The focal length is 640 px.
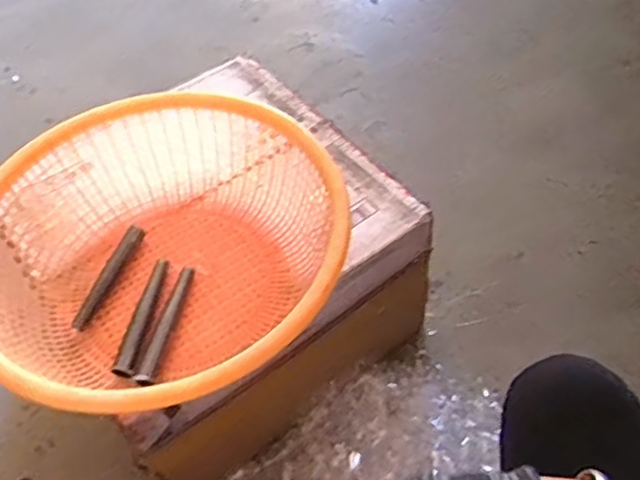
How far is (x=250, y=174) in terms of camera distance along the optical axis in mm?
828

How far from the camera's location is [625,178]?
1220 mm

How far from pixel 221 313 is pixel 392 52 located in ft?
2.847

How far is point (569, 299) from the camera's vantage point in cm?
105.1

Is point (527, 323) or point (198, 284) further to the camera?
point (527, 323)

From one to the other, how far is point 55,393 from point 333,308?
0.372 metres

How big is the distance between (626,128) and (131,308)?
1.047m

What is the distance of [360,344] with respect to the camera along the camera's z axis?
2.901 ft

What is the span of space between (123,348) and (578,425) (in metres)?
0.461

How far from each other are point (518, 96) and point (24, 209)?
3.174ft

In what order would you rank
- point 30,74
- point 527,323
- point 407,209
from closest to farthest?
point 407,209 → point 527,323 → point 30,74

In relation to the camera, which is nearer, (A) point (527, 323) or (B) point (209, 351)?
(B) point (209, 351)

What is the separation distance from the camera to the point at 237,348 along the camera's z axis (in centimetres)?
71.0

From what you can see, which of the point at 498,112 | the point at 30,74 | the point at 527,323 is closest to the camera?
the point at 527,323

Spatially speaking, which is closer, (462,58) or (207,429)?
(207,429)

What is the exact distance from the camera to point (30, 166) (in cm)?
75.5

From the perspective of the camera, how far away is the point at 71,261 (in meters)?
0.794

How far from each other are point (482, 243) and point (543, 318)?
0.529 ft

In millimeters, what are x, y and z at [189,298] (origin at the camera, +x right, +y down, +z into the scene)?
(-153, 69, 752)

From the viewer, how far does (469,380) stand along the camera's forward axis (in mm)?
962

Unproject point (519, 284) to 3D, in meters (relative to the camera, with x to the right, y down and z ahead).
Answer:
(0.337, 0.074, 1.069)

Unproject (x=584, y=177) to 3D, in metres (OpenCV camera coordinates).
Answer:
(0.502, -0.118, 1.201)

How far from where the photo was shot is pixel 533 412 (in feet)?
1.837
